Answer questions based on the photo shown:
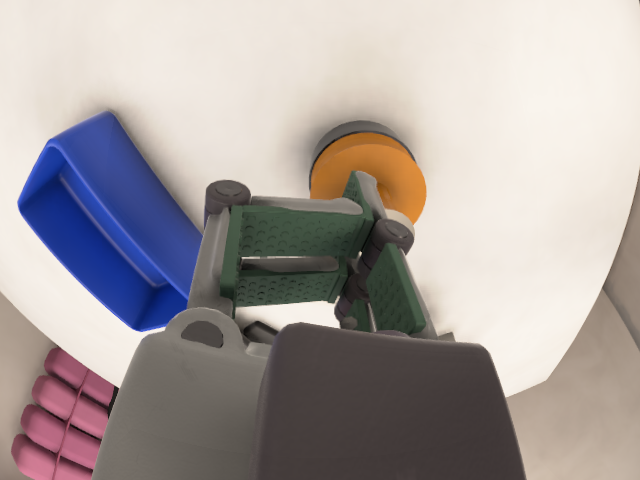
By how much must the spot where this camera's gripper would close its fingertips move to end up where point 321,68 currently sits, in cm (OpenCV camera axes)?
(0.2, -12.3, 5.0)

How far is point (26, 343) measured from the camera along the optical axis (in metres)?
0.80

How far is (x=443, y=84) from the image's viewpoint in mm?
188

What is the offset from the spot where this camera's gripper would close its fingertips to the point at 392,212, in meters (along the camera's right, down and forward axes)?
(0.041, -0.007, 0.013)

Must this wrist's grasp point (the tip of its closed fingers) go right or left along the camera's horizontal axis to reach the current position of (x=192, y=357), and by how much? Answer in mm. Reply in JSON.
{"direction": "left", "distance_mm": 21}

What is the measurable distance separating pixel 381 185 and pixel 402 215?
4.2cm

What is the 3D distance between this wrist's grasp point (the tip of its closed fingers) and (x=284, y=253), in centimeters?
3.9

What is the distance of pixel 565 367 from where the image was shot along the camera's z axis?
1.29 meters

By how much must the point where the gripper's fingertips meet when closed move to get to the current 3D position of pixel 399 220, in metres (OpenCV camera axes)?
(0.046, -0.003, 0.017)

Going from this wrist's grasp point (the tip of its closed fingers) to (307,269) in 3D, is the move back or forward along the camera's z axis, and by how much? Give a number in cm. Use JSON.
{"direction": "back", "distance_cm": 2.1}

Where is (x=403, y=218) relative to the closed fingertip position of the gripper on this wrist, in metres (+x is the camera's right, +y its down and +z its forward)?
(0.048, -0.004, 0.016)

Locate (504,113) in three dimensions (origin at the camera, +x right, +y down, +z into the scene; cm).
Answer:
(16.9, -11.6, 19.7)

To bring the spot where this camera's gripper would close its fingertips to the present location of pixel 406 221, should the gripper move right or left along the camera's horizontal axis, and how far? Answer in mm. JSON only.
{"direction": "right", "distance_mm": 50}

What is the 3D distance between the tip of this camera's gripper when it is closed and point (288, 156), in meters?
0.12

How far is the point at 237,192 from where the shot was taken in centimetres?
8.8

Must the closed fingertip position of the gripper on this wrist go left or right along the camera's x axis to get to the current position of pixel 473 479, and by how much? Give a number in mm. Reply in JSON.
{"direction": "right", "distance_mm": 16}

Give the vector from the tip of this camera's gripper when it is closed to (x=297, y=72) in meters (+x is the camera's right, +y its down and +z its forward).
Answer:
(-0.017, -0.121, 0.052)

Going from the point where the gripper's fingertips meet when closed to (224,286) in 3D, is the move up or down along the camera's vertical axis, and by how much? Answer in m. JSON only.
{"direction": "down", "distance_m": 0.019}
